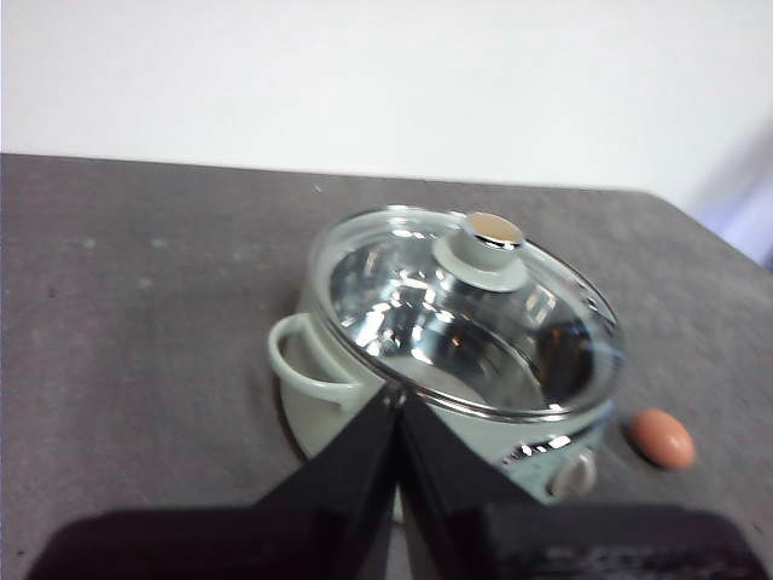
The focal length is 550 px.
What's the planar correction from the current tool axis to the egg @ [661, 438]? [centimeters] The sideways and vertical offset from the gripper's axis to the egg @ [661, 438] is 23.8 cm to the right and 22.5 cm down.
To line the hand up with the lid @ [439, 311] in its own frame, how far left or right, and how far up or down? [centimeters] Go 4.0 cm to the right and 12.4 cm down.
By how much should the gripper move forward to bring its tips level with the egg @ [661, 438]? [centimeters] 30.2 cm or so.
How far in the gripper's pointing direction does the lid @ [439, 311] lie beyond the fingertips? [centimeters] About 35.6 cm along the axis.
